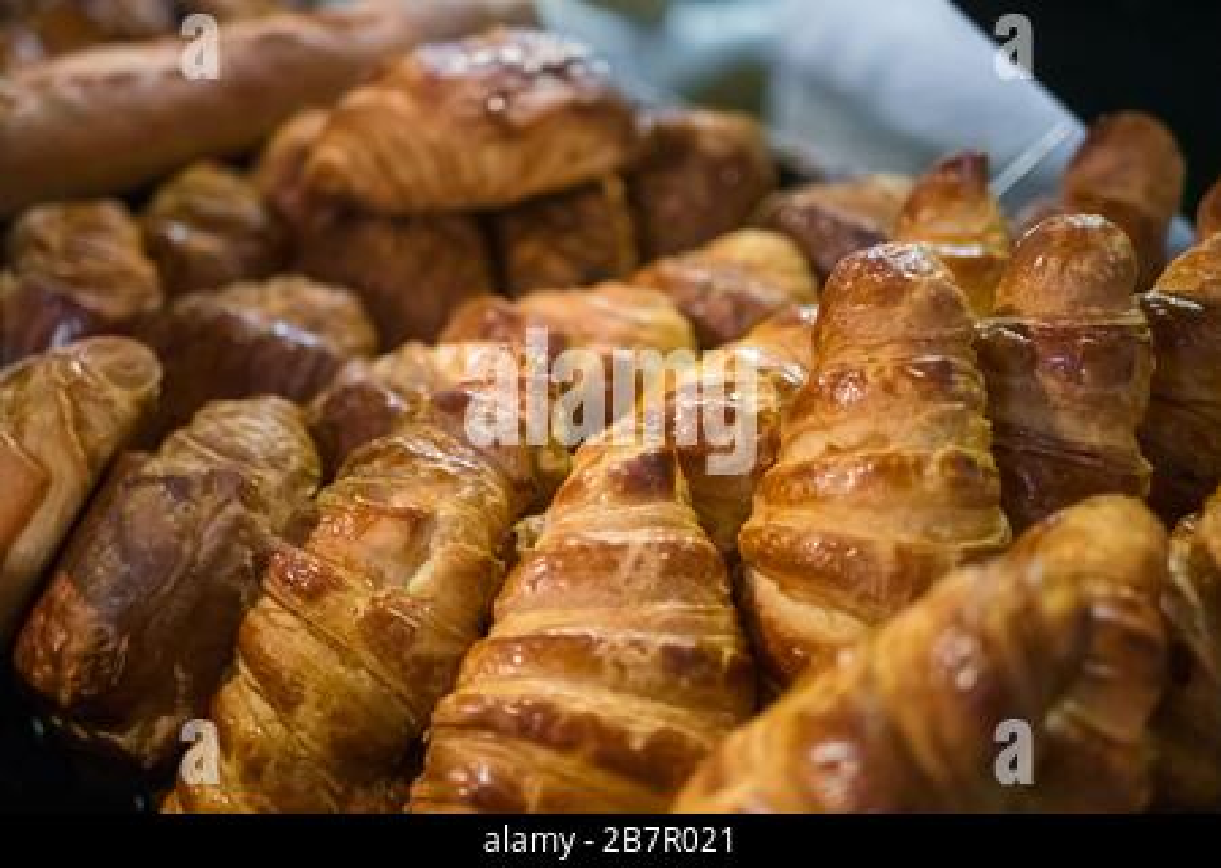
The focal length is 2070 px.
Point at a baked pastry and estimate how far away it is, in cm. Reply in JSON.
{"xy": [978, 687], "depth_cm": 35.8}
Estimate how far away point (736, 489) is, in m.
0.481
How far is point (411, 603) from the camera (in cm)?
46.0
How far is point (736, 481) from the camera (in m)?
0.480
